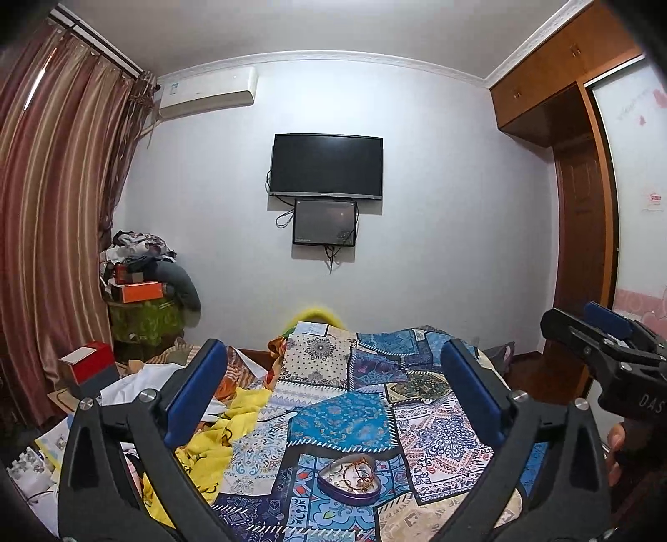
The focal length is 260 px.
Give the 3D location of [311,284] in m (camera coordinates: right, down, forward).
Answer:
(-0.152, 0.101, 1.707)

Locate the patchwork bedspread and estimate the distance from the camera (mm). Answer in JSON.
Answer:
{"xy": [342, 421], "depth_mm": 484}

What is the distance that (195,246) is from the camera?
1655mm

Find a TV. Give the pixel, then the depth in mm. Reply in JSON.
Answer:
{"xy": [327, 171], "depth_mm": 1568}

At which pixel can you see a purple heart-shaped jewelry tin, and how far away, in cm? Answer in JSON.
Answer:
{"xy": [349, 484], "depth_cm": 29.0}

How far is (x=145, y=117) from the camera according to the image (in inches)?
59.67

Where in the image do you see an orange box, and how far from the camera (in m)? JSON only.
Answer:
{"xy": [140, 292], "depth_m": 1.189}

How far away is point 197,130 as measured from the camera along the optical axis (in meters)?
1.579

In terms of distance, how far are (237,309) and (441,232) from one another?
60.63 inches

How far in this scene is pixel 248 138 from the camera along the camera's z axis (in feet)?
5.244

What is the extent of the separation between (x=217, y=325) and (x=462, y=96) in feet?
8.824

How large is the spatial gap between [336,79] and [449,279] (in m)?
1.739

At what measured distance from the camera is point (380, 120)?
160.7 cm

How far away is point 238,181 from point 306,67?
1.073 m

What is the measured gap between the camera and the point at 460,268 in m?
1.722

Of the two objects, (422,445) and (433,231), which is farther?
(433,231)

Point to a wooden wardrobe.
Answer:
(584, 209)

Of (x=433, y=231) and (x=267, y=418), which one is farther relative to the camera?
(x=433, y=231)

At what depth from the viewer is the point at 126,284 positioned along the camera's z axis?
1169 mm

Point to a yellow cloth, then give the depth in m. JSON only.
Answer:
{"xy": [217, 442], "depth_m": 0.482}

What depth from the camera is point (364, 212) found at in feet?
5.471

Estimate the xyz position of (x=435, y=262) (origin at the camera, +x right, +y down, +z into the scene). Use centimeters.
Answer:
(71.2, -4.9, 171.2)

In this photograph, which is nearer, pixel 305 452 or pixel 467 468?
pixel 467 468
